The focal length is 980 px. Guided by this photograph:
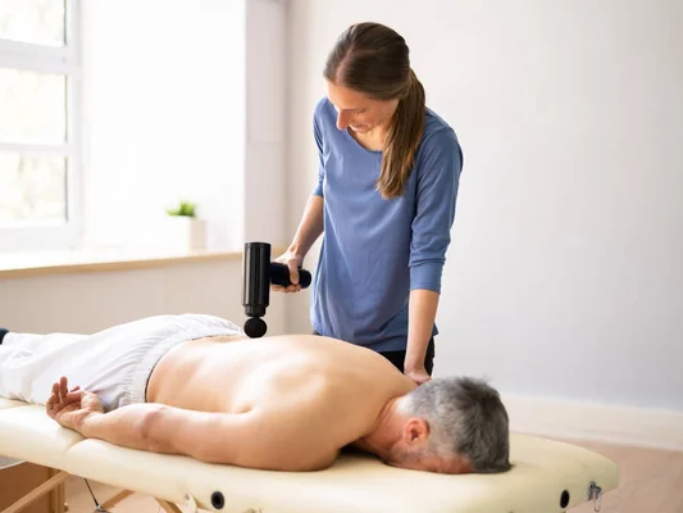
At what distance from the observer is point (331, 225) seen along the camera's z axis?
2.22 metres

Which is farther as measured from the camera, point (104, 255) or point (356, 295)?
point (104, 255)

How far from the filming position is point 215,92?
4.16 metres

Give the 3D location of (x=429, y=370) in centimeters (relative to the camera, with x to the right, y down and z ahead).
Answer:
(19, 25, 214)

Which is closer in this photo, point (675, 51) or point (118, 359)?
point (118, 359)

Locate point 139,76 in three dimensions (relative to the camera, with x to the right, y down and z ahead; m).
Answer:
(-0.88, -0.78, 4.25)

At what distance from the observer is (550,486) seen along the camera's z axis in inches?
63.3

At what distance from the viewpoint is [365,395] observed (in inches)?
67.8

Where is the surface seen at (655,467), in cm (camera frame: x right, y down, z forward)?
(112, 76, 350)

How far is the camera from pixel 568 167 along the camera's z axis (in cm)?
390

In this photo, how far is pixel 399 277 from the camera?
2123 millimetres

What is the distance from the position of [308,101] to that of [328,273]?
7.54 feet

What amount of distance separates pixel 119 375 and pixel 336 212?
23.1 inches

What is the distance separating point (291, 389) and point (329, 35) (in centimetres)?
289

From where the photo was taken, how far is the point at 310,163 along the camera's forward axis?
441 cm

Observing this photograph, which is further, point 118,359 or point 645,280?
point 645,280

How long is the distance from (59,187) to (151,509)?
5.82 feet

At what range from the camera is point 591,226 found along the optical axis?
3.87 meters

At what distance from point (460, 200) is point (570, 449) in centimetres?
240

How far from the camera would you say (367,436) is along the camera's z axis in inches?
68.7

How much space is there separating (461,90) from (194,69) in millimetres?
1148
